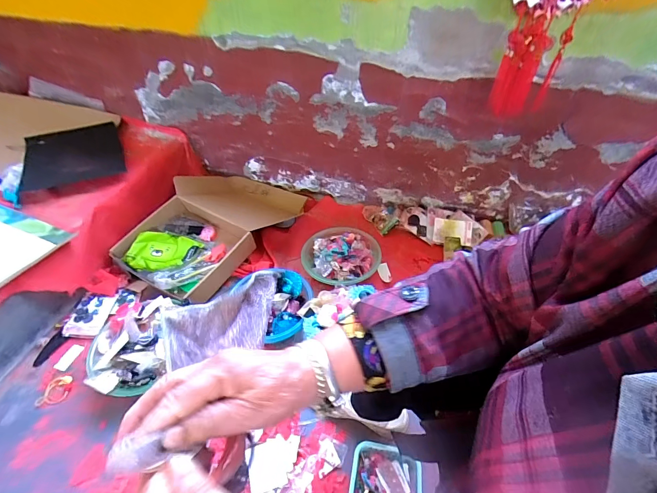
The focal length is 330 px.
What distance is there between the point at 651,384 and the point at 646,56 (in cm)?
104.4

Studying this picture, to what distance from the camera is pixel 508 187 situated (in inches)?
42.41

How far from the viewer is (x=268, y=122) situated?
1182mm

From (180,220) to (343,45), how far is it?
752 mm

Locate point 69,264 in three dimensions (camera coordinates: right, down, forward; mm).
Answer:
(-683, 45, 899)

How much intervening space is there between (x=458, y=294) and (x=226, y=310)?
23.6 cm

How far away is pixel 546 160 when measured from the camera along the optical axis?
977 millimetres

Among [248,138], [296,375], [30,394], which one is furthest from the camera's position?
[248,138]

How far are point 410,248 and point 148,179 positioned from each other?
89.9 cm

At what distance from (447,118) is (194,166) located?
96.2cm

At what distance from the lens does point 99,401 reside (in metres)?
0.76

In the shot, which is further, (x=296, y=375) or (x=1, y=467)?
(x=1, y=467)

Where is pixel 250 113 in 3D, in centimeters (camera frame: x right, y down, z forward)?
(-27.7, -47.8, 118.1)

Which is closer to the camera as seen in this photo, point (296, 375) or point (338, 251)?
point (296, 375)

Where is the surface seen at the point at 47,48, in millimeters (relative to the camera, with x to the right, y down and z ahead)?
(-1058, -752, 1264)

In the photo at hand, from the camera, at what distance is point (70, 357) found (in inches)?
33.48

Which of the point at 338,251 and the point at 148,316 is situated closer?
the point at 148,316

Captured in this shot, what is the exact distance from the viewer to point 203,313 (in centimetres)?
37.3

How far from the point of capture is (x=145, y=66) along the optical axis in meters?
1.18

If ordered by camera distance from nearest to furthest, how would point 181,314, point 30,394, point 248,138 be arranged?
1. point 181,314
2. point 30,394
3. point 248,138

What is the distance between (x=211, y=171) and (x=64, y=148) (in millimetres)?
489

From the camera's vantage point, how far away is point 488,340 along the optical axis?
298mm

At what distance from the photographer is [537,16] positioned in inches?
26.86
